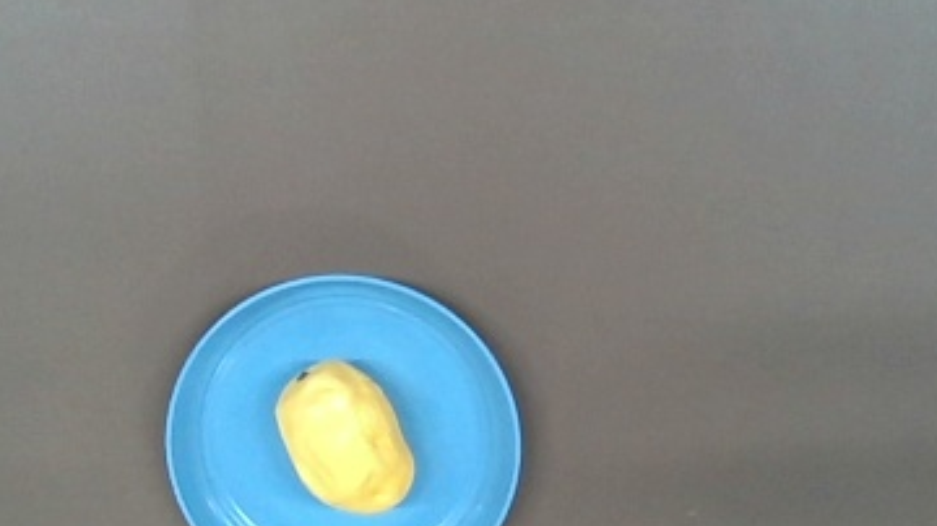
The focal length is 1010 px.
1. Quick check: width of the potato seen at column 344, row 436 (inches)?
About 2.3 inches.
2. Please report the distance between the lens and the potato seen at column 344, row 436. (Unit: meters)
About 0.529 meters.
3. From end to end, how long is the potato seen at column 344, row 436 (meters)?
About 0.088 meters.
